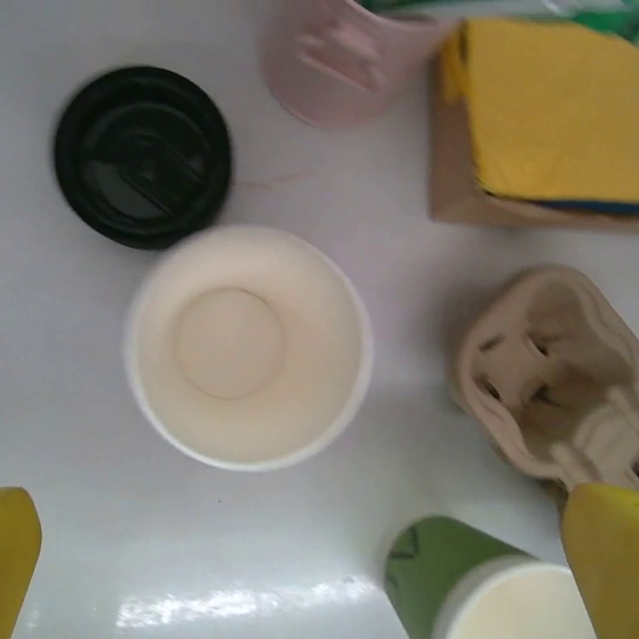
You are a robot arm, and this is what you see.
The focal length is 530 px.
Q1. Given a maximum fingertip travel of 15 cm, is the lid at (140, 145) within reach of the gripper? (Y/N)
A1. N

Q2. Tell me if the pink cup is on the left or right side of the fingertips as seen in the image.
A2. right

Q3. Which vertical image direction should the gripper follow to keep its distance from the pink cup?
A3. down

